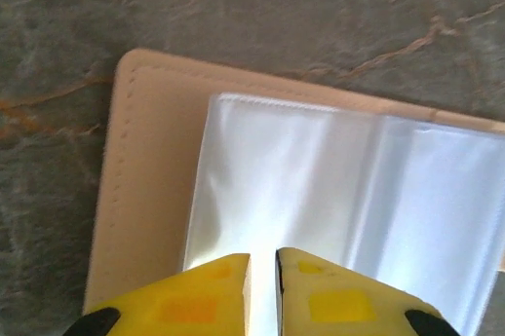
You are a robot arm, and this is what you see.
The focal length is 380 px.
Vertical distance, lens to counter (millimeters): 93
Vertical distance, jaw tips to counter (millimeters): 18
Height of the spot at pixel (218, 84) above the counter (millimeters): 0
